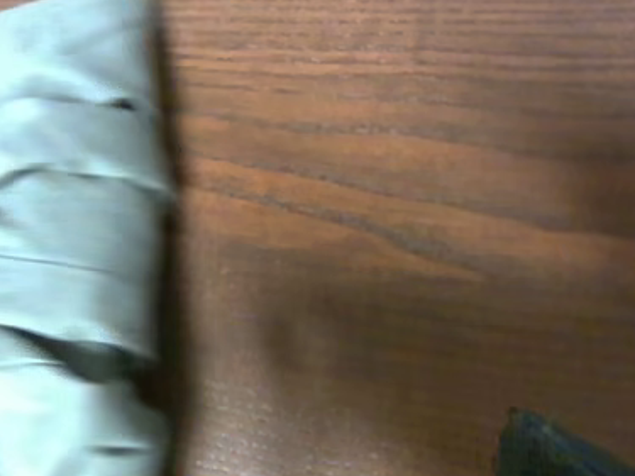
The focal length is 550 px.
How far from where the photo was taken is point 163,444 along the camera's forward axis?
0.17m

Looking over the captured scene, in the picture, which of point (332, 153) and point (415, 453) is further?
point (332, 153)

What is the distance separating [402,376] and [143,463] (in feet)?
0.29

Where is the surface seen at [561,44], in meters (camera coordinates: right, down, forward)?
(0.087, -0.070, 0.216)

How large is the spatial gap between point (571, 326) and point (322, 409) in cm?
8.0

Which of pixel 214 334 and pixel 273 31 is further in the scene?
pixel 273 31

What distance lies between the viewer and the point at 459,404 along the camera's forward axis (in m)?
0.18

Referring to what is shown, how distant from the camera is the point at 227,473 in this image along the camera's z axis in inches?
6.87

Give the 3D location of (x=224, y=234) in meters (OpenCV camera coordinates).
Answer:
(-0.035, -0.001, 0.204)

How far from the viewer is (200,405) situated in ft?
0.60

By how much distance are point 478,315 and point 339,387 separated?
0.05 m

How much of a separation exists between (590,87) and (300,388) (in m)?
0.14

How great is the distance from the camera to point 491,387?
177 mm

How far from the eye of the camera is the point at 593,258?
0.19 m

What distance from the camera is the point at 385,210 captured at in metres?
0.20

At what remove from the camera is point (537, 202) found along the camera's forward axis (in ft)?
0.64

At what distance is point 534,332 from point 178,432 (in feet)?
0.39

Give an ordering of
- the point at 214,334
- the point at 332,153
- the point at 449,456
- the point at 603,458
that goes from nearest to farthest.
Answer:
1. the point at 603,458
2. the point at 449,456
3. the point at 214,334
4. the point at 332,153

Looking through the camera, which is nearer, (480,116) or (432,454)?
(432,454)

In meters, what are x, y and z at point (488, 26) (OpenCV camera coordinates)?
(0.063, -0.080, 0.223)

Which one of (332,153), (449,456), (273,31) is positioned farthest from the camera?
(273,31)

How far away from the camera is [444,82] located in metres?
0.22

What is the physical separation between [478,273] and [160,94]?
0.480 feet
